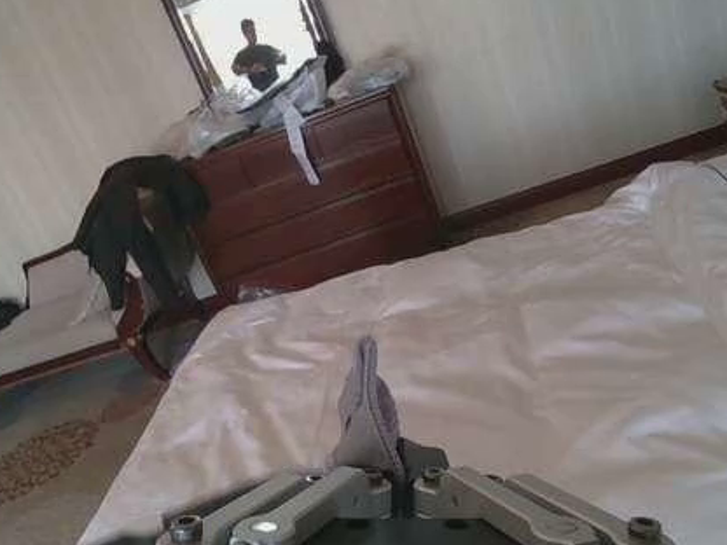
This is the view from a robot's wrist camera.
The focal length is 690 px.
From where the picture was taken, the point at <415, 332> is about one hundred thirty-four centimetres away.
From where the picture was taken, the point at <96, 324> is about three hundred twenty-one centimetres away.
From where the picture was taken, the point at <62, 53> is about three hundred fifty-two centimetres away.
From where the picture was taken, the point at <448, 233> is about three hundred sixty-five centimetres away.
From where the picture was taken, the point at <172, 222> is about three hundred twenty-one centimetres away.
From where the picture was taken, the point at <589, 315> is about one hundred seventeen centimetres away.
